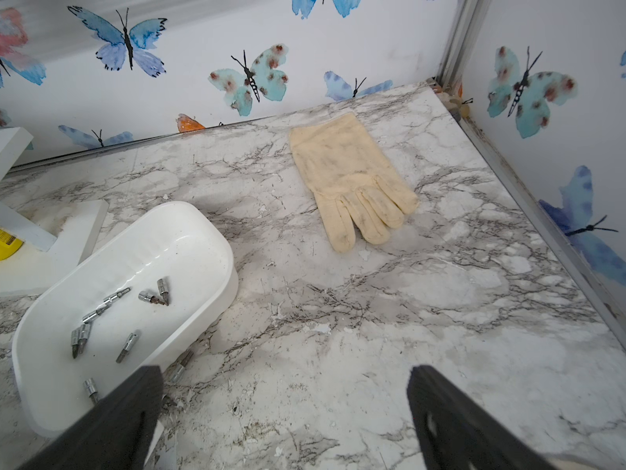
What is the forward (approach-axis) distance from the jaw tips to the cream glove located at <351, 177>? 0.331 metres
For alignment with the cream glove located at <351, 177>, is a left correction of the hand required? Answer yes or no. no
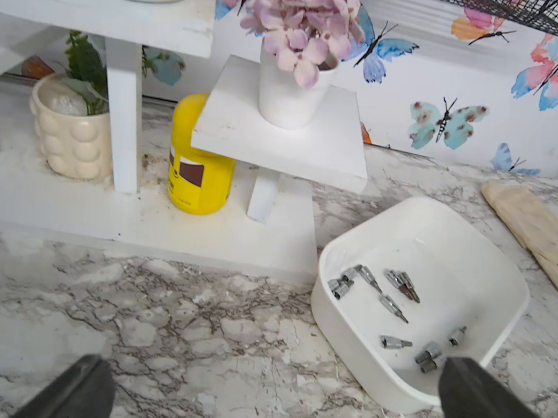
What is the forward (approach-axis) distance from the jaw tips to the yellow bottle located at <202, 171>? 0.263 metres
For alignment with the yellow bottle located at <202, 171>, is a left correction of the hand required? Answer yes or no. yes
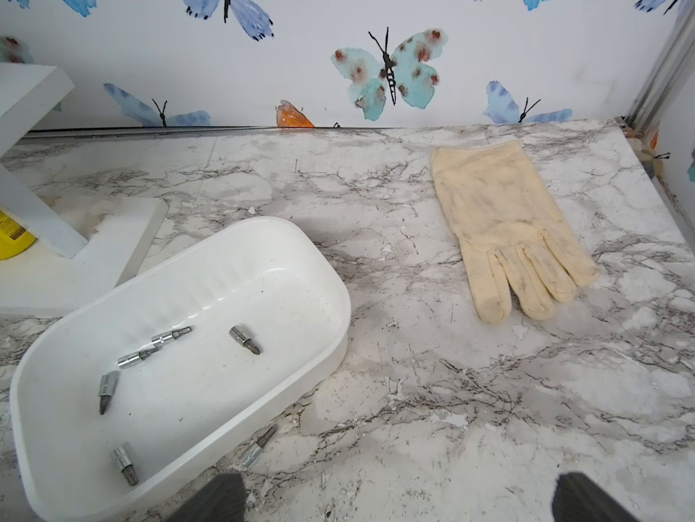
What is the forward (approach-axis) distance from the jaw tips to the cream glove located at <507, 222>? 0.324 metres
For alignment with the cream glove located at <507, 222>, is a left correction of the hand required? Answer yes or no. no
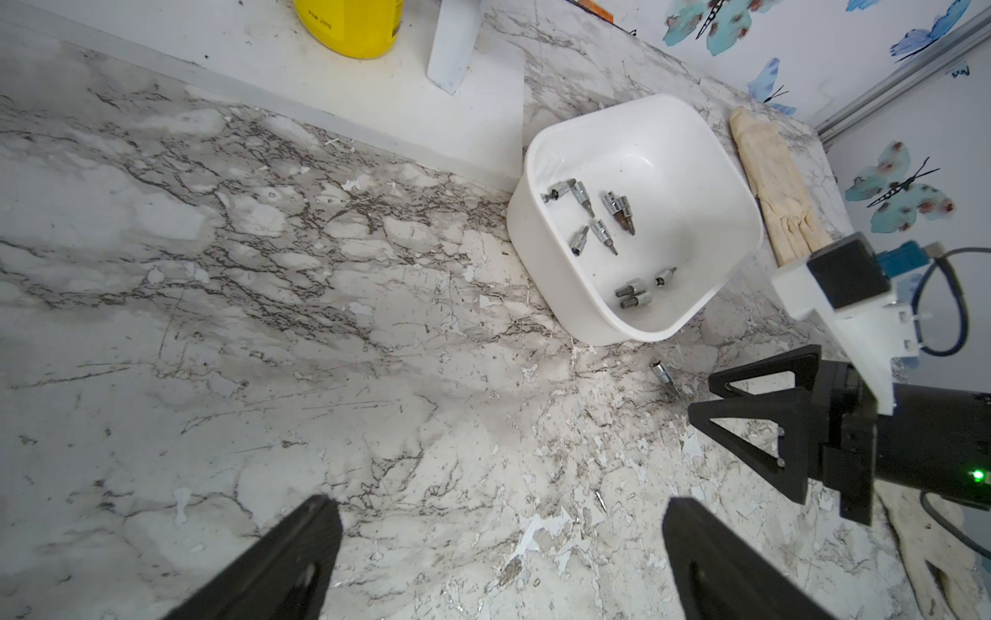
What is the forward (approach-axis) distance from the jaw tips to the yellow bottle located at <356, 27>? 0.232 metres
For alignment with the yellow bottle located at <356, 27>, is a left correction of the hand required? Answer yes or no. yes
